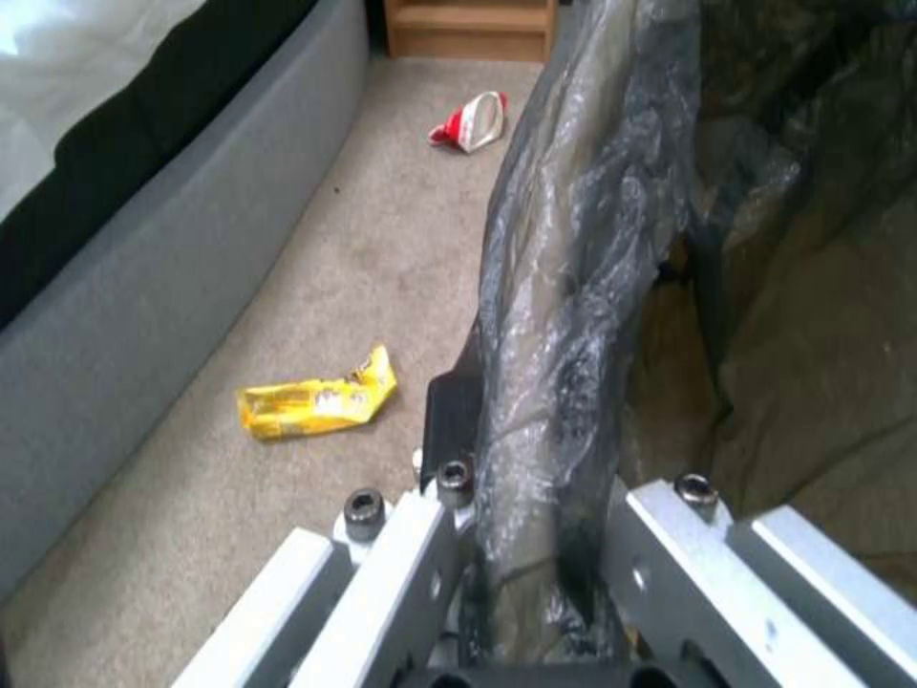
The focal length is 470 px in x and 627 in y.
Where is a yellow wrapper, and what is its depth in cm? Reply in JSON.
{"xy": [319, 403], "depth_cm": 59.7}
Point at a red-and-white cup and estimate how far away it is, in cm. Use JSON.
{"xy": [474, 123], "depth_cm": 91.5}
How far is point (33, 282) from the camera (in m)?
0.468
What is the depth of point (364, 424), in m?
0.600
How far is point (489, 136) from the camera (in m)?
0.949
